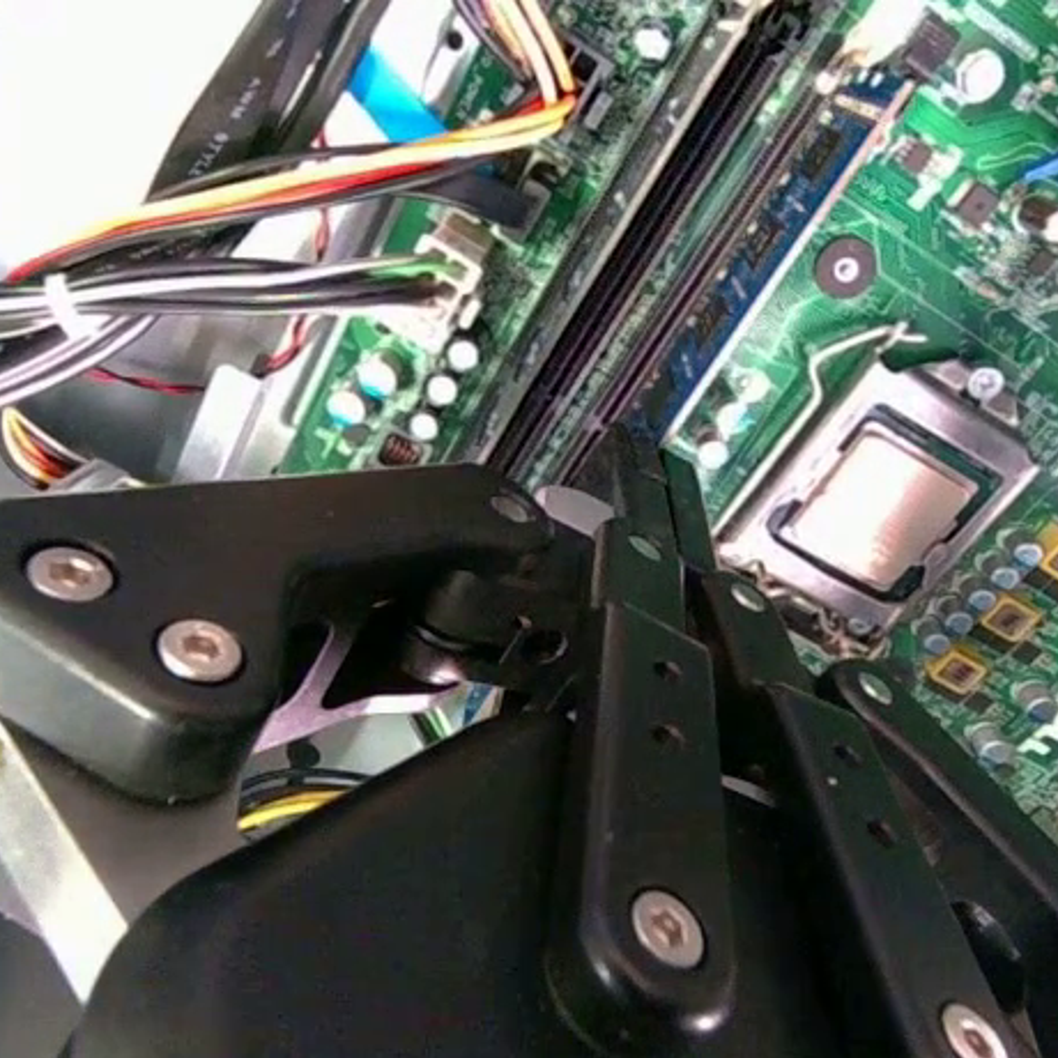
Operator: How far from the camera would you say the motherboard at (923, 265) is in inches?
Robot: I'd estimate 7.0 inches.
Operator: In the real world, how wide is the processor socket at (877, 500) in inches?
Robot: 2.2 inches
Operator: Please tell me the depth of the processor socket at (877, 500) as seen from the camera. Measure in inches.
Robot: 7.8 inches.
